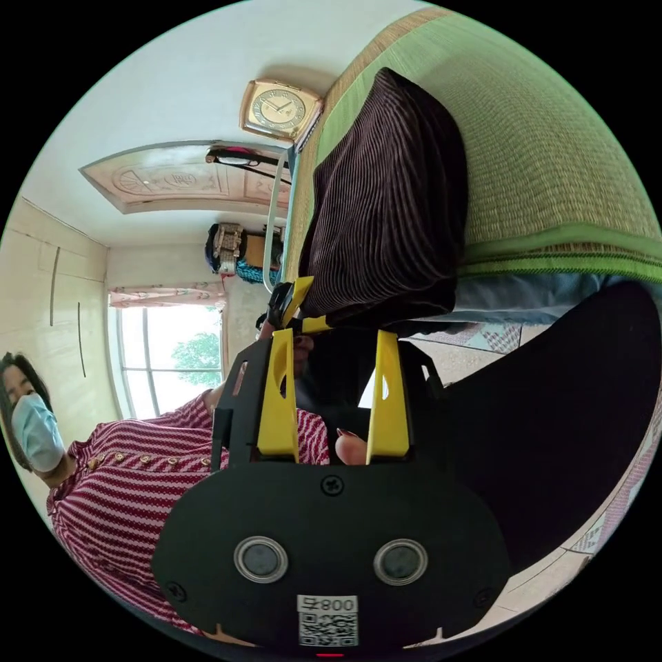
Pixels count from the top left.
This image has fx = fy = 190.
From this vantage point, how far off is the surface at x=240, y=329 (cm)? 345.2 cm
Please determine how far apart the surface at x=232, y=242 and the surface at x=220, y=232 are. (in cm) 22.3 cm
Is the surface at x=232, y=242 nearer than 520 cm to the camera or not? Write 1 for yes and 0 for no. 1
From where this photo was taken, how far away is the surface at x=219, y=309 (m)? 3.262 m
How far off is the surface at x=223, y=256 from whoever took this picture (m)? 2.283 m
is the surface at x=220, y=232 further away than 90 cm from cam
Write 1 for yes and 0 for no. 1
